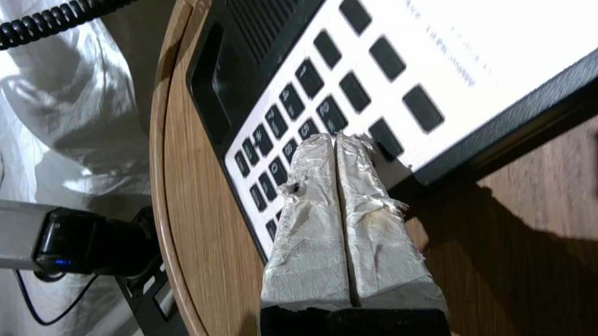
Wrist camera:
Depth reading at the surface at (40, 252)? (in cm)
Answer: It's roughly 43.8 centimetres from the lens.
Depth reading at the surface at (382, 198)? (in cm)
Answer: It's roughly 9.0 centimetres from the lens.
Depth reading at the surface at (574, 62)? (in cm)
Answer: It's roughly 8.3 centimetres from the lens.
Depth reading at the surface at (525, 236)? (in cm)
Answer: It's roughly 13.5 centimetres from the lens.
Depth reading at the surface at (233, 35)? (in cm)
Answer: It's roughly 18.4 centimetres from the lens.
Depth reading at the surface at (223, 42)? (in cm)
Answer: It's roughly 20.3 centimetres from the lens.
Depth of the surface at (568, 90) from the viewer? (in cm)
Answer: Estimated at 8.4 centimetres.
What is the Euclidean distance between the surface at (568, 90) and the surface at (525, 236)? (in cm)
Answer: I get 7.3 centimetres.
